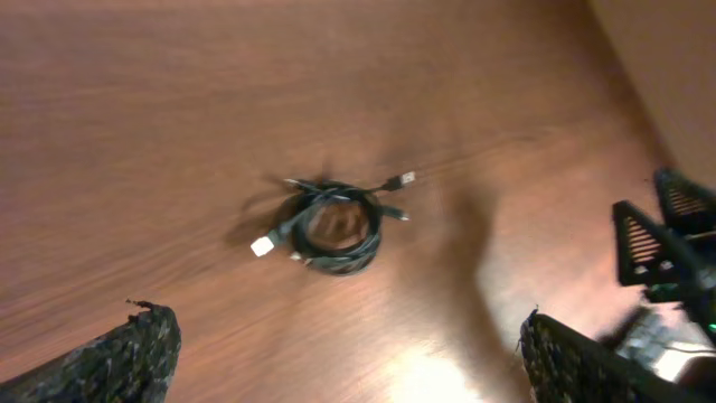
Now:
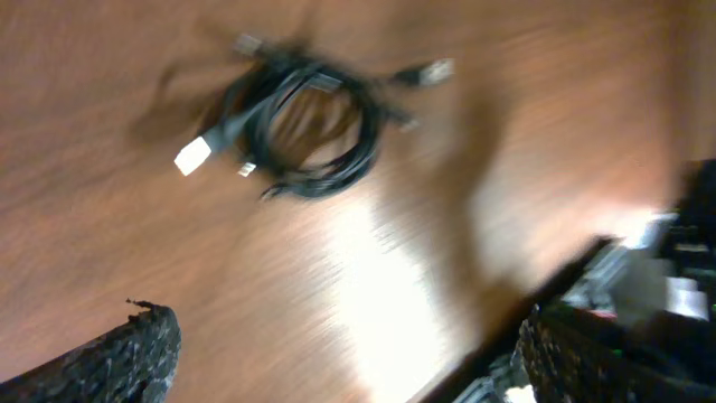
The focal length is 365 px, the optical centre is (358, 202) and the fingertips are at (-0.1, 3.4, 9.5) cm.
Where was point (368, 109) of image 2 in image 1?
[371, 211]
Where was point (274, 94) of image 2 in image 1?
[309, 208]
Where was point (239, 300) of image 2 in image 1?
[294, 355]
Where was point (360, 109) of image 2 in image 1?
[367, 212]
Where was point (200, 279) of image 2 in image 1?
[266, 337]
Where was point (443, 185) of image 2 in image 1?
[449, 263]
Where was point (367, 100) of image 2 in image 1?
[368, 205]
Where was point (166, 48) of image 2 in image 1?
[246, 191]
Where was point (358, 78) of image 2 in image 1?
[361, 194]
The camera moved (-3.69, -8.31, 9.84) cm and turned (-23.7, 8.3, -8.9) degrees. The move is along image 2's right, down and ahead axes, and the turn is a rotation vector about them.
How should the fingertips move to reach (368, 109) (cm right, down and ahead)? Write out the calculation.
Same point in image 1: (371, 211)
Lens distortion: small
Corrected for the turn = (371, 211) rotated by (23.7, -8.3, 8.9) degrees = (327, 50)
Shift in y = 50 − 109 = -59 px
Pixels from centre = 50 − 202 = -152 px
Depth = (focal length × move down − pixels from centre × move ahead) / shift = (365 × (-8.31) − (-152) × 9.84) / (-59) = (-3033.15 − (-1495.68)) / (-59) = -1537.47 / (-59) = 26.1 cm
Right of the camera = (x − centre x) × depth / focal length = (368 − 358) × 26.1 / 365 = 0.7 cm
Down from the camera = (y − centre y) × depth / focal length = (109 − 202) × 26.1 / 365 = -6.7 cm
From the fingertips = (right, down, depth) − fingertips = (0.7, -6.7, 26.1) − (-0.1, 3.4, 9.5) = (0.8, -10.1, 16.6) cm
Between the fingers? no
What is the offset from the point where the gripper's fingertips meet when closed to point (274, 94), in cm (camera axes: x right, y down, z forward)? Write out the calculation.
Same point in image 1: (309, 208)
Lens distortion: small
Corrected for the turn = (309, 208) rotated by (23.7, -8.3, 8.9) degrees = (258, 33)
Shift in y = 33 − 94 = -61 px
Pixels from centre = 33 − 202 = -169 px
Depth = (focal length × move down − pixels from centre × move ahead) / shift = (365 × (-8.31) − (-169) × 9.84) / (-61) = (-3033.15 − (-1662.96)) / (-61) = -1370.19 / (-61) = 22.5 cm
Right of the camera = (x − centre x) × depth / focal length = (274 − 358) × 22.5 / 365 = -5.2 cm
Down from the camera = (y − centre y) × depth / focal length = (94 − 202) × 22.5 / 365 = -6.7 cm
From the fingertips = (right, down, depth) − fingertips = (-5.2, -6.7, 22.5) − (-0.1, 3.4, 9.5) = (-5.1, -10.1, 13.0) cm
Between the fingers? no
